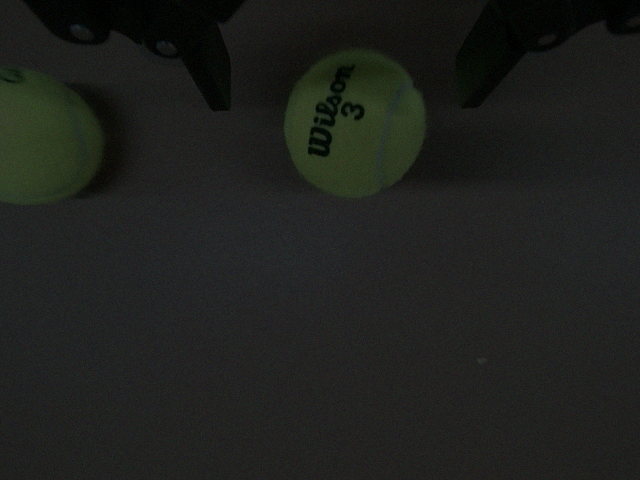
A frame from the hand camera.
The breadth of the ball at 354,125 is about 6.5 cm.
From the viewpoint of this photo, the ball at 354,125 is 16.3 cm away.
